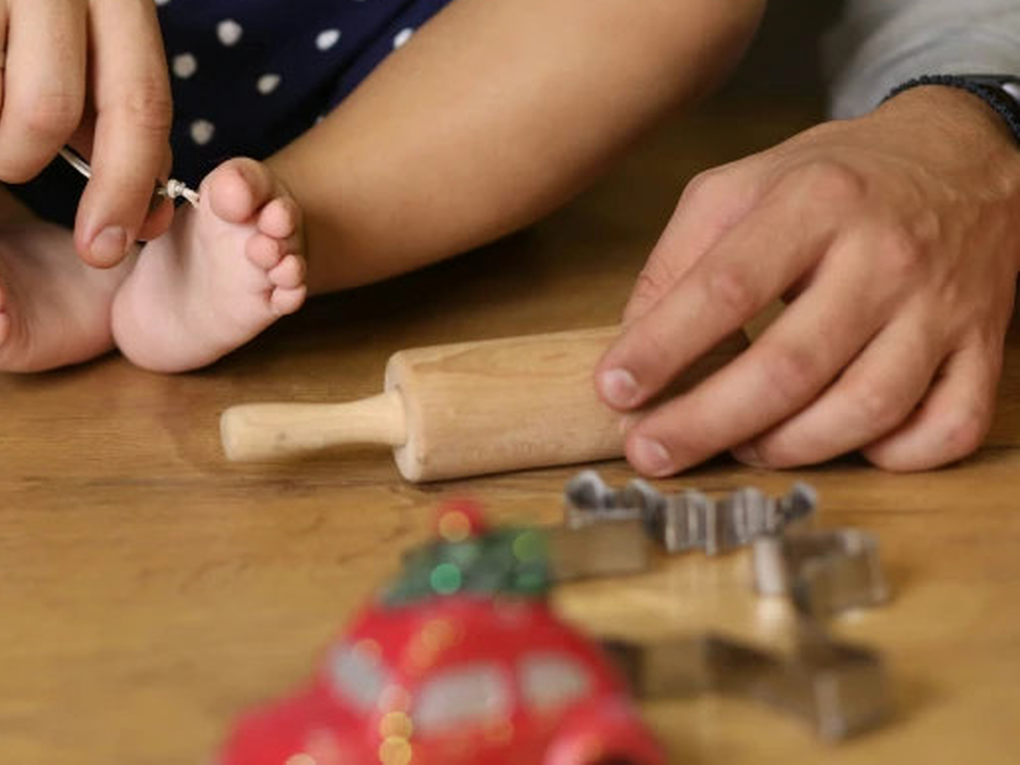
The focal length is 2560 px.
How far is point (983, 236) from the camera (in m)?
0.786
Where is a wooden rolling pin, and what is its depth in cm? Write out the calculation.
Pixel: (465, 410)
Opposite edges: (224, 441), (746, 346)
Apparent size = √((746 - 224)² + (441 - 346)²) = 531 px
Actual size ≈ 16.0 cm
Distance from the camera = focal length · actual size / apparent size = 2560 · 16.0 / 531 = 77.1 cm
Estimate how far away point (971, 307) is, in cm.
77.3
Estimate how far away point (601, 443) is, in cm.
78.1
